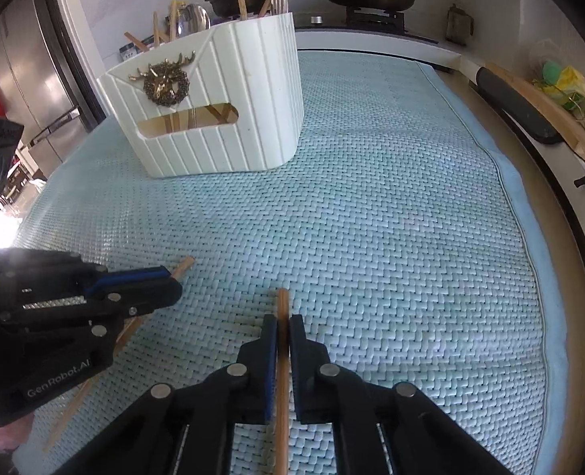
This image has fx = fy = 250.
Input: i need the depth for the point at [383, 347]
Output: 114 millimeters
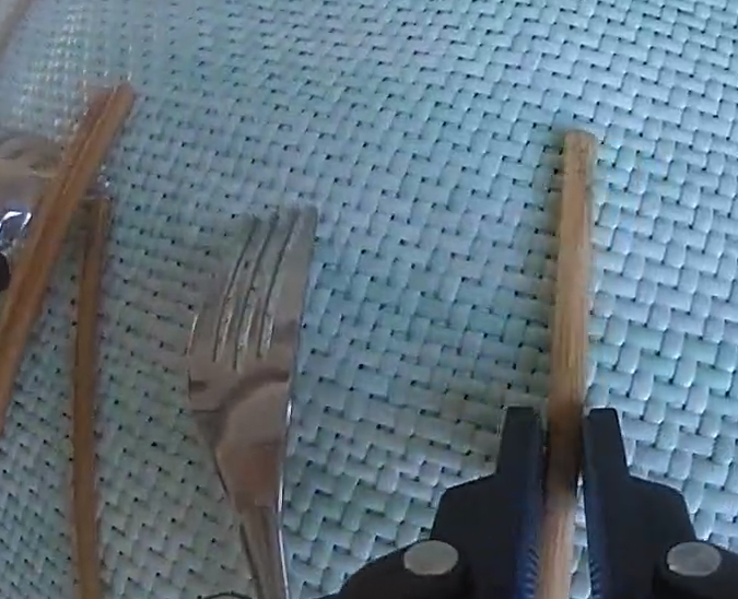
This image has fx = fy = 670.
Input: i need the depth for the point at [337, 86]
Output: 163 millimeters
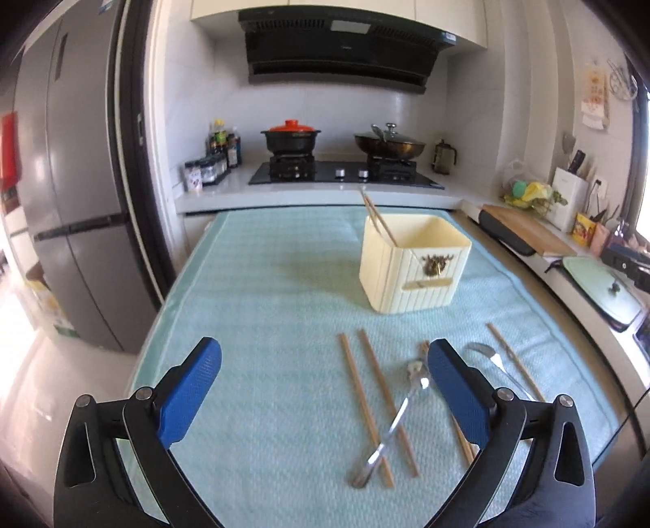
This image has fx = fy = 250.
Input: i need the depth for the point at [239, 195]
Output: 736 millimeters
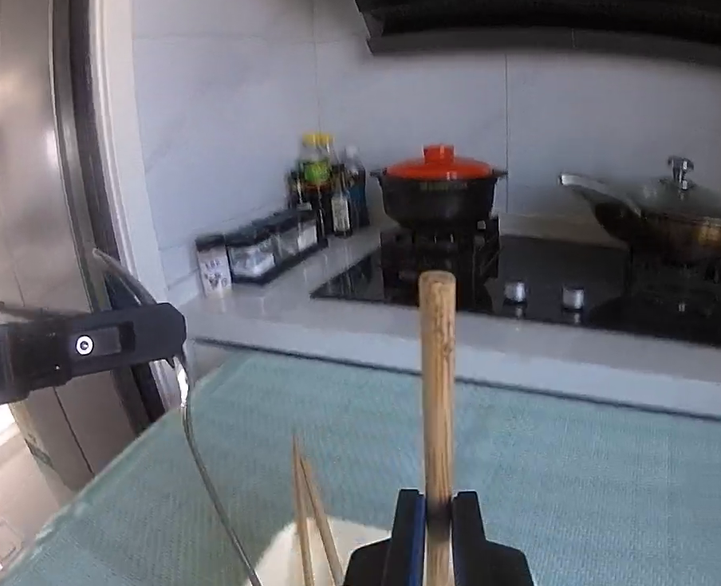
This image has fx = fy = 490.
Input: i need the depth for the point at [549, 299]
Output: 711 millimeters
